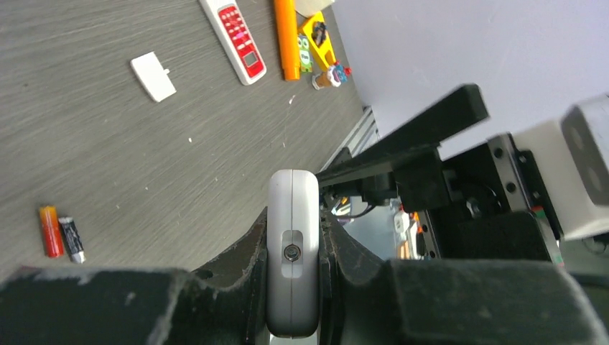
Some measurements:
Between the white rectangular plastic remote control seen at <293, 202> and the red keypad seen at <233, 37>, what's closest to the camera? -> the white rectangular plastic remote control
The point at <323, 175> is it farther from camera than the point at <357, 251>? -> yes
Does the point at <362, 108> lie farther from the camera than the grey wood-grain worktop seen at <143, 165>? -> yes
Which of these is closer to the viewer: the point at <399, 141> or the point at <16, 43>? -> the point at <399, 141>
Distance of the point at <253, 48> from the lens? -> 46.1 cm
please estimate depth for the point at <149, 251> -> 33.1 cm
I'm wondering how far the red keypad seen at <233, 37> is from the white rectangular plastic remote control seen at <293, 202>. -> 39.7 cm
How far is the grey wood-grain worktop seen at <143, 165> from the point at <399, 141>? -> 27.0 cm
